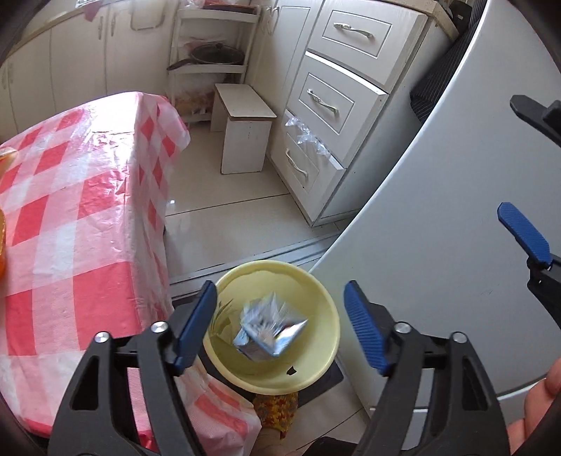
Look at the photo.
The yellow bowl near <316, 372> is how far from the camera? 27.5 cm.
I'd like the distance from the camera to the surface at <241, 62>. 81.8 cm.
What distance separates the surface at <313, 261> from the camera? 70.2 cm.
Range to the surface at <286, 296>? 40.3 cm.
What's the depth of the surface at <370, 163> in this frame? 52.9 cm.
